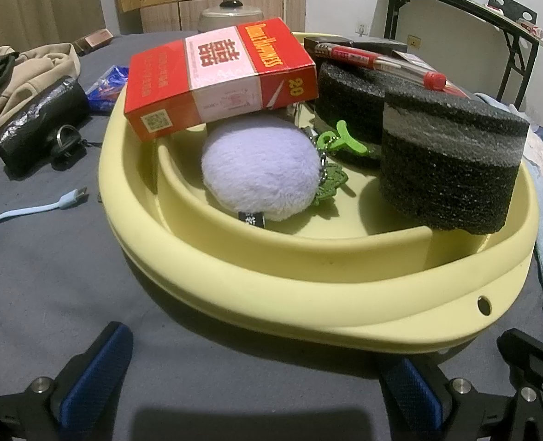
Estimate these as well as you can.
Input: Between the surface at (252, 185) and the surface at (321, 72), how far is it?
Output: 0.085 metres
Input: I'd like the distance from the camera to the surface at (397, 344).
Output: 0.073 metres
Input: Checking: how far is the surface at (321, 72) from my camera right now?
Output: 0.147 metres
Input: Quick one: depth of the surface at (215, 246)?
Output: 0.104 metres
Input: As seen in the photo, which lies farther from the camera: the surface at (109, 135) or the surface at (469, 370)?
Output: The surface at (109, 135)
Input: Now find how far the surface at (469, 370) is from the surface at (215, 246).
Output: 0.127 metres
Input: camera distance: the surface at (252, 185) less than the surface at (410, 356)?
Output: No
